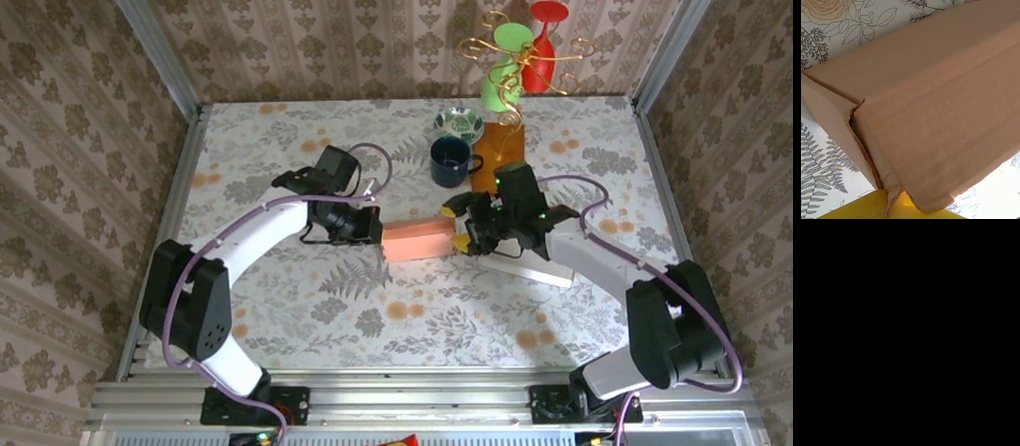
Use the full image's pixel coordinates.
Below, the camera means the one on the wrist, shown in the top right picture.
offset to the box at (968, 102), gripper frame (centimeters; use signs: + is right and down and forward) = (+2.9, -3.2, +1.8)
